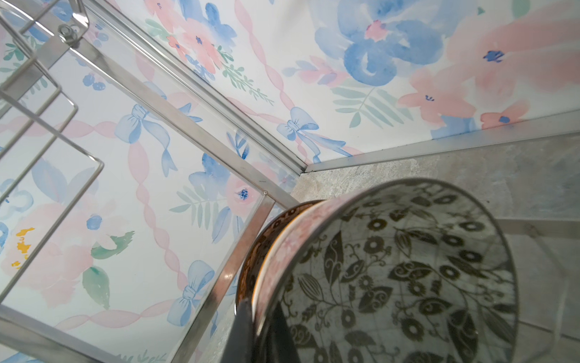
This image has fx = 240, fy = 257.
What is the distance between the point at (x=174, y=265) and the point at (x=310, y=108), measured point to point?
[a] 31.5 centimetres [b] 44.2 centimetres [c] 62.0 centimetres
[b]
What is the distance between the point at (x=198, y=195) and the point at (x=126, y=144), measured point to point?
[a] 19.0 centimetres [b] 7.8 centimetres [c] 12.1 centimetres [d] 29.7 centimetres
[a]
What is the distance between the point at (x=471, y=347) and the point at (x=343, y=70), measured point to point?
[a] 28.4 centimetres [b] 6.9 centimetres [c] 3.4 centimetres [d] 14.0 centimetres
[a]
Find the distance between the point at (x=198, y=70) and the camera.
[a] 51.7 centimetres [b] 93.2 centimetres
[a]
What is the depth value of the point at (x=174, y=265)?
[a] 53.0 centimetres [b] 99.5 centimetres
[a]
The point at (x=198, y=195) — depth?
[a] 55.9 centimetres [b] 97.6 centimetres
[a]
